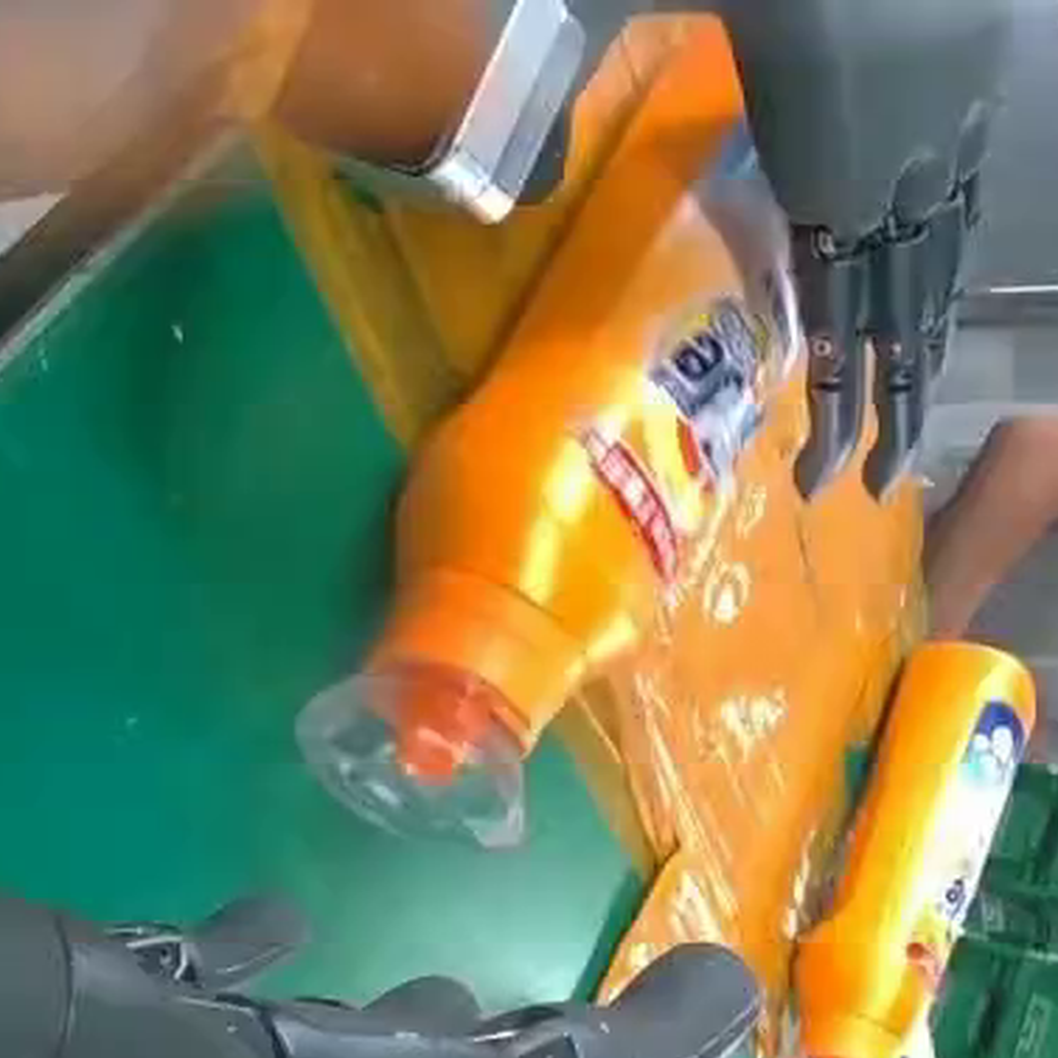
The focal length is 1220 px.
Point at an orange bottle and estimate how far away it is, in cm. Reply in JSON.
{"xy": [571, 475], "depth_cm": 29.7}
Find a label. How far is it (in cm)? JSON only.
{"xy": [992, 750], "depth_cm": 64.9}
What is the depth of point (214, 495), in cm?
28.3
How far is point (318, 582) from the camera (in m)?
0.315
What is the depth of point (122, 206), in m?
0.258
